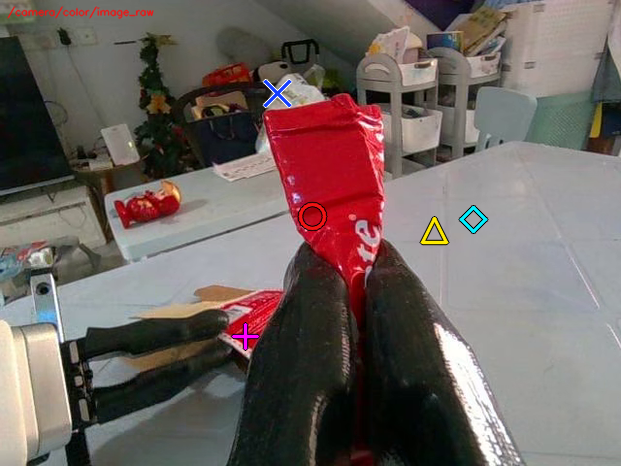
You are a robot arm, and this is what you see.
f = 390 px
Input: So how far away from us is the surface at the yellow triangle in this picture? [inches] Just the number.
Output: 16.3
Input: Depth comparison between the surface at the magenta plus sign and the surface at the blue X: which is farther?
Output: surface at the blue X
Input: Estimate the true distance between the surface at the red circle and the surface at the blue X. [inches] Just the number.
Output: 69.3
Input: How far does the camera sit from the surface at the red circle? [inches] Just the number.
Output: 3.4
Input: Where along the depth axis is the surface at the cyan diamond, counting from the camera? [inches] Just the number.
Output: 16.8
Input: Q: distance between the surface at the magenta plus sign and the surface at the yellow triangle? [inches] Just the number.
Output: 9.9
